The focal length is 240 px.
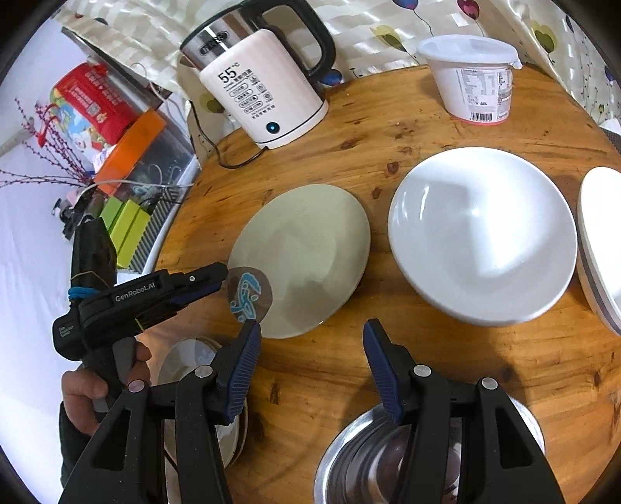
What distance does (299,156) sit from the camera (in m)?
0.302

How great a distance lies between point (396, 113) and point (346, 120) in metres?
0.075

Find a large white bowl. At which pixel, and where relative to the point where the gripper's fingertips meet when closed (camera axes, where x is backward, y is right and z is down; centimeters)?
[481,237], offset (0.0, 11.3, -5.4)

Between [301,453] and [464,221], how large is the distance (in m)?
0.203

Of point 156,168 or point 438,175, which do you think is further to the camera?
point 156,168

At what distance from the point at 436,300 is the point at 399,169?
162 millimetres

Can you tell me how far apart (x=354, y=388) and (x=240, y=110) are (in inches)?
14.38

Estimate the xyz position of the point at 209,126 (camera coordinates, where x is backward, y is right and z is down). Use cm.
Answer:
(-47.9, -24.7, -33.5)

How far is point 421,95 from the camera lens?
246 millimetres

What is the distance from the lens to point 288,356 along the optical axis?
0.184m

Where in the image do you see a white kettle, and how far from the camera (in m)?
(264, 93), 0.261 m

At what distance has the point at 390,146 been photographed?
228mm

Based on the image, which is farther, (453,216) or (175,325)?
(175,325)

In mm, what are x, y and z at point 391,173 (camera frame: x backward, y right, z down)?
(-212, 79, -87)

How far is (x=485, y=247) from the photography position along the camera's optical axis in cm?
12.8

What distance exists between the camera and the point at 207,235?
331 mm

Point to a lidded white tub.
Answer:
(474,74)

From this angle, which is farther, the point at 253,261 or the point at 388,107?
the point at 388,107

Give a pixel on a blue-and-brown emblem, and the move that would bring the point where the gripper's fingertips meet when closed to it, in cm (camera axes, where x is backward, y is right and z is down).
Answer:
[248,297], offset (-8.4, -5.7, -0.5)

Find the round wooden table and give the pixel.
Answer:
(349, 372)

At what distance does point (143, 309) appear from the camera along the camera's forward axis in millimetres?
149

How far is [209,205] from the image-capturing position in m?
0.371

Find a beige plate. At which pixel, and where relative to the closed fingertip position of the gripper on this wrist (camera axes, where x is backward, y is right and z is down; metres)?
[307,252], offset (-0.079, -0.004, -0.046)
